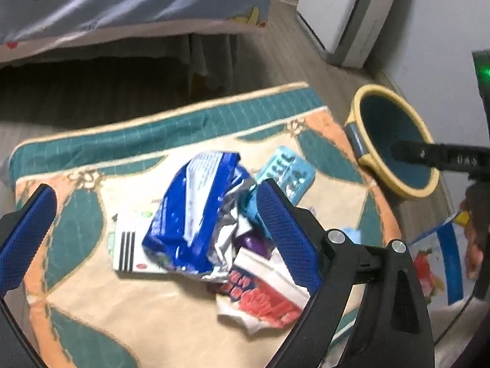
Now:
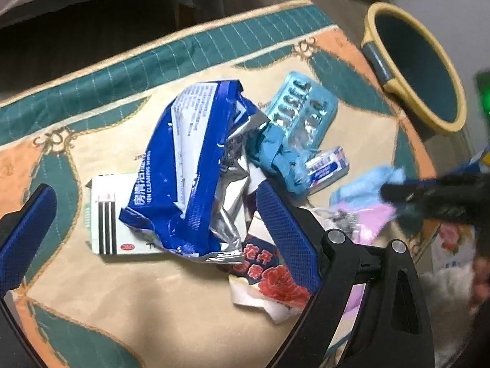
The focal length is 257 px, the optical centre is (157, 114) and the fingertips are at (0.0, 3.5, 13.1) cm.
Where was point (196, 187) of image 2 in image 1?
[201, 226]
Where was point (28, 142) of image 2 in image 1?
[62, 176]
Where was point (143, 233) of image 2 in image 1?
[157, 256]
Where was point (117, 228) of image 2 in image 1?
[135, 251]
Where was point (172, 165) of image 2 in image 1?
[183, 209]
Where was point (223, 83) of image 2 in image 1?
[226, 154]
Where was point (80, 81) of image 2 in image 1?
[112, 134]
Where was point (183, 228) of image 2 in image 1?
[188, 253]
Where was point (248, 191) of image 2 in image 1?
[236, 234]
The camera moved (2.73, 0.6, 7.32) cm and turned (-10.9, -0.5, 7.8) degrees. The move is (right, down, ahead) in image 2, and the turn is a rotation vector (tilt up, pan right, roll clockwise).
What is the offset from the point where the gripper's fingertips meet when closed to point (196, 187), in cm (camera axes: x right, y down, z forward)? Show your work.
Match in image 1: (201, 226)
Lens distortion: too large to triangulate
Estimated depth ~ 16.1 cm
Right of the camera ~ 2.5 cm
Down from the camera ~ 4.8 cm
From the fingertips = (right, down, depth) - fingertips = (2.5, 4.8, 16.1) - (0.0, 3.5, 13.1) = (2.5, 1.3, 3.0) cm
If I closed now, would that point be between the fingertips? no
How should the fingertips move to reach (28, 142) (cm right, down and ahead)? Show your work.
Match in image 1: (62, 176)
Lens distortion: too large to triangulate
Estimated depth ~ 25.3 cm
Right of the camera ~ -14.0 cm
Down from the camera ~ 3.1 cm
From the fingertips = (right, down, depth) - fingertips = (-14.0, 3.1, 25.3) - (0.0, 3.5, 13.1) = (-14.0, -0.4, 12.2) cm
If I closed now, would that point be between the fingertips? no
